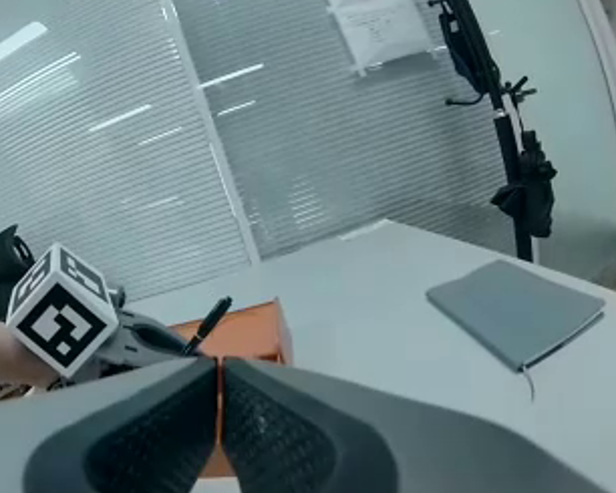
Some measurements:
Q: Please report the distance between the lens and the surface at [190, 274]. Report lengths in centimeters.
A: I'd say 98.1 centimeters.
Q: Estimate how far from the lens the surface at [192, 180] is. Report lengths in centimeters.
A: Estimated at 91.7 centimeters.
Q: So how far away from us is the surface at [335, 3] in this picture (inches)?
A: 35.0 inches.
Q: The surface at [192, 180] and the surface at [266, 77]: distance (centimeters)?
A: 42.7 centimeters
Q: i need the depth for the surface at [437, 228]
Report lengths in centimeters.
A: Estimated at 113.8 centimeters.
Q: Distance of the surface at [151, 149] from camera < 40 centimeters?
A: No.
